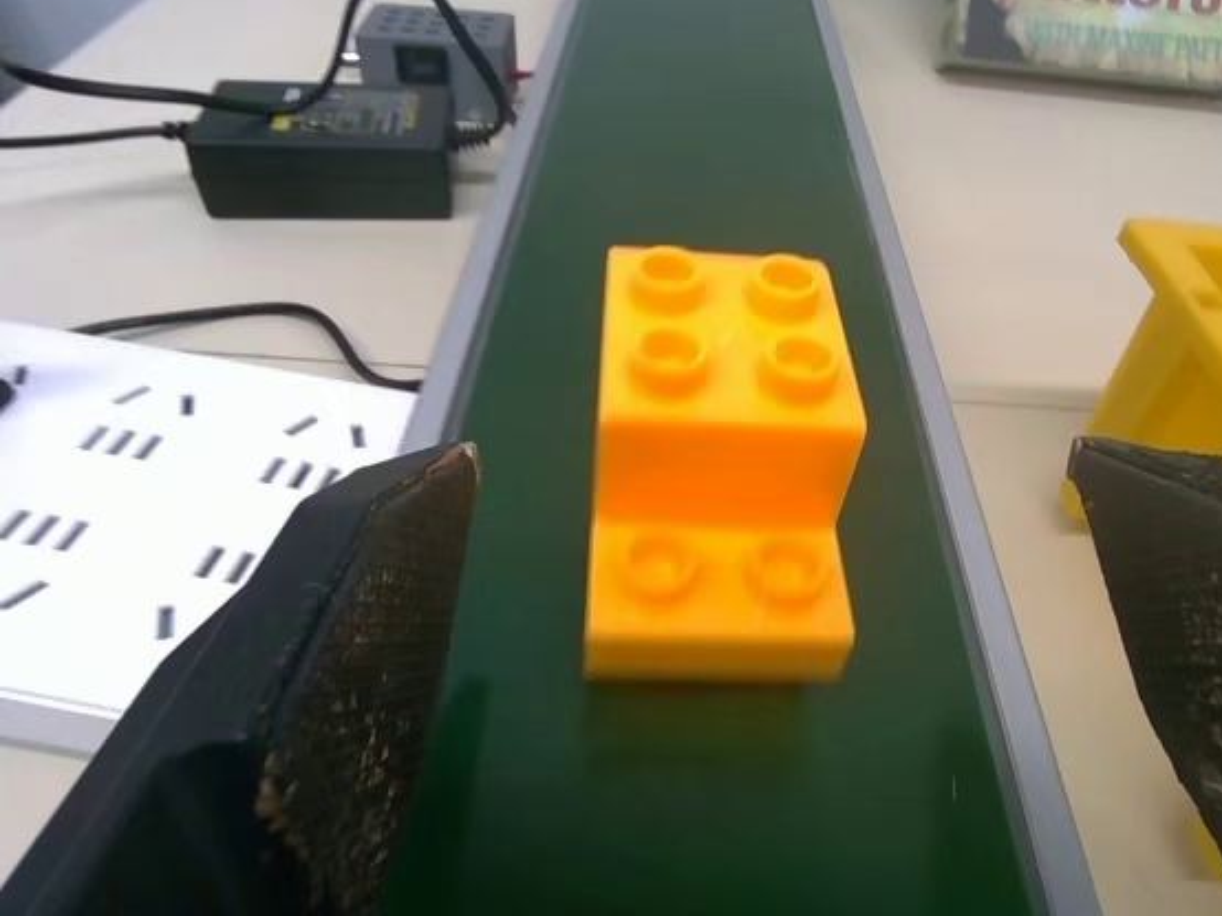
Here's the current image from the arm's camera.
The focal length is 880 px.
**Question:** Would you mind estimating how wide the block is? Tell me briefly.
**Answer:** Roughly 3.1 centimeters.

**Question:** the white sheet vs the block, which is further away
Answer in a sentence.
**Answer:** The white sheet is the more distant one.

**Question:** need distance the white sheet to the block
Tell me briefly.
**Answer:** Looks like 15.5 centimeters.

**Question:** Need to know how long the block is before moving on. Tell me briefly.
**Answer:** About 5.8 centimeters, I think.

